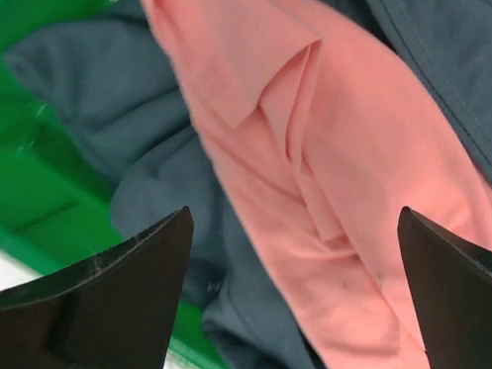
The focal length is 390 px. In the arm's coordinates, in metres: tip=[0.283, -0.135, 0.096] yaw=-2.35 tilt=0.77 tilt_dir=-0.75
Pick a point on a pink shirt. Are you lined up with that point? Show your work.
Pink shirt: pixel (326, 138)
Going straight down, the gripper lands at: (296, 207)
Gap right in the picture ≈ 0.013 m
Gap up in the picture ≈ 0.031 m
Picture right, in the arm's axes = (cos(yaw), sin(yaw)) = (cos(-2.35), sin(-2.35)) = (-0.703, -0.711)
Picture up, in the arm's axes = (-sin(yaw), cos(yaw)) = (0.711, -0.703)
Move = gap right * picture right + gap up * picture up = 0.013 * (-0.703, -0.711) + 0.031 * (0.711, -0.703) = (0.013, -0.031) m
Goal = tip + move = (0.283, -0.135) + (0.013, -0.031) = (0.296, -0.166) m
Length of the move = sqrt(0.013^2 + (-0.031)^2) = 0.034 m
Lined up (within 0.02 m)? 0.034 >= 0.02, so no
